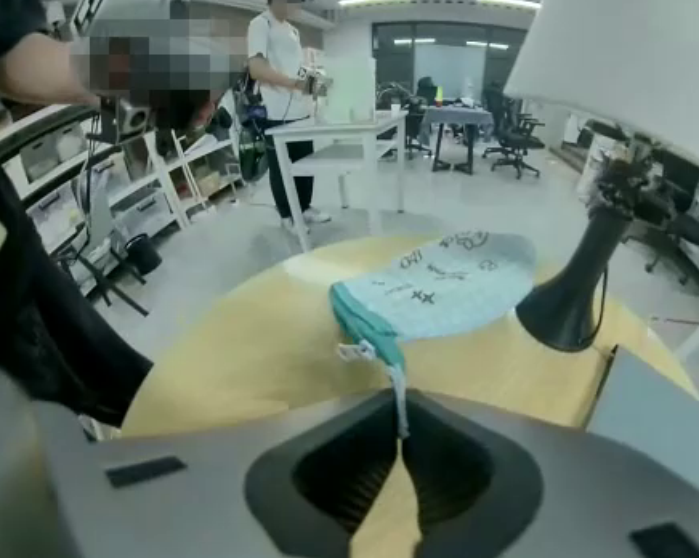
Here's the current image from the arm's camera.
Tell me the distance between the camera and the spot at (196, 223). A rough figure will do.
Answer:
223 centimeters.
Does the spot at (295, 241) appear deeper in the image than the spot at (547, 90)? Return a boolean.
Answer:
True
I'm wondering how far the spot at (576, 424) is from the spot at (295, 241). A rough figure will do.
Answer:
181 centimeters.
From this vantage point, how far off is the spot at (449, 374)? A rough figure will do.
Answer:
21 centimeters.
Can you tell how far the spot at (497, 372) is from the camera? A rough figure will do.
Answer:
20 centimeters.
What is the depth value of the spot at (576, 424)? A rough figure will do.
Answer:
14 centimeters.
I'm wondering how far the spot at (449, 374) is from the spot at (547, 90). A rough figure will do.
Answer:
24 centimeters.
